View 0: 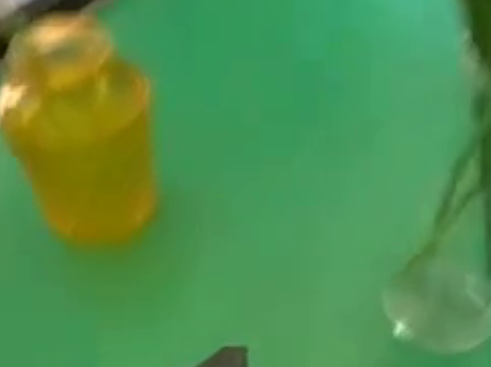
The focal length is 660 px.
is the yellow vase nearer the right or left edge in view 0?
left
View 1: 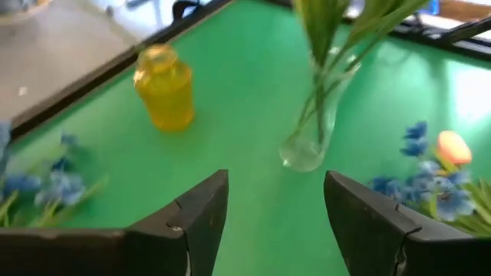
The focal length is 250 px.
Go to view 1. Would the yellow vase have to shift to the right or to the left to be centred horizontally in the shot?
right
